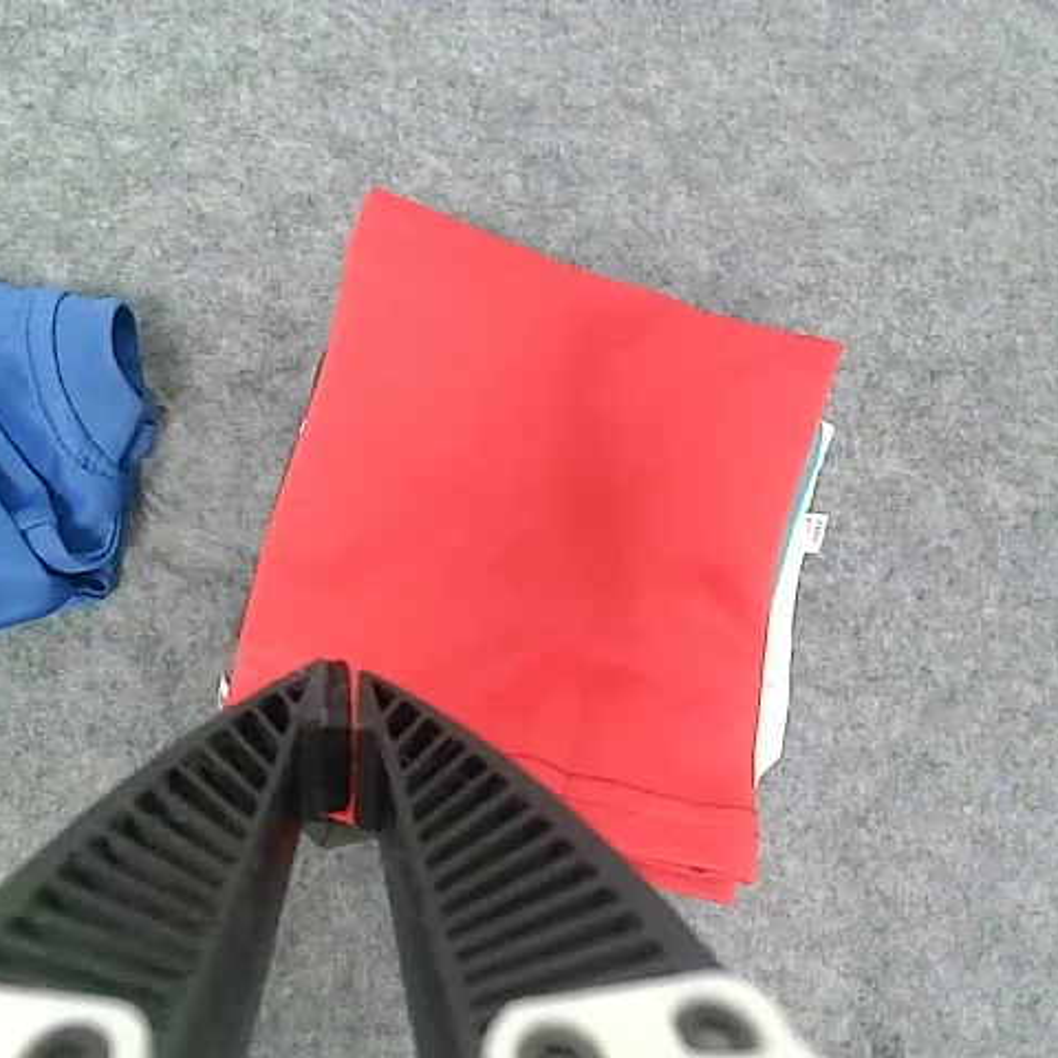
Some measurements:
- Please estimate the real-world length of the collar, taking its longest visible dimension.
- 54 mm
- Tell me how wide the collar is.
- 30 mm
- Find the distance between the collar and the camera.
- 292 mm
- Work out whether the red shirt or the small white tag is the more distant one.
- the small white tag
